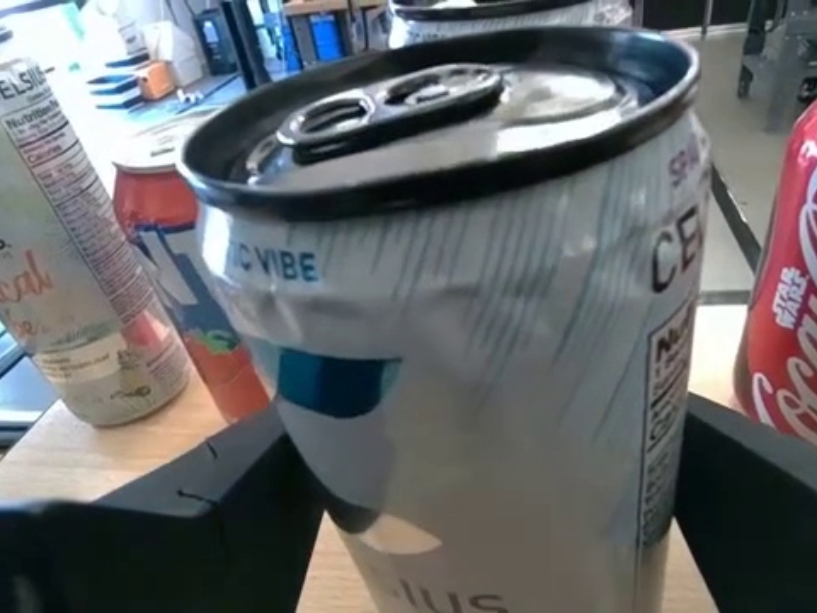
Question: How far ahead of the fingertips is the tall pale can at pixel 24,239, measured along the gripper's pointing direction?
[A] 1.0 inches
[B] 3.5 inches
[C] 0.5 inches
[D] 1.9 inches
Answer: [B]

Question: What lateral and vertical jog brings the TCP onto the line toward the tall pale can at pixel 24,239?
[A] 6.3 inches to the left, 0.5 inches up
[B] 6.3 inches to the right, 0.5 inches up
Answer: [A]

Question: how far left right up down to get on the white can at pixel 477,341
[A] 0.3 inches to the left, 1.3 inches up
[B] 0.3 inches to the left, 1.3 inches down
Answer: [A]

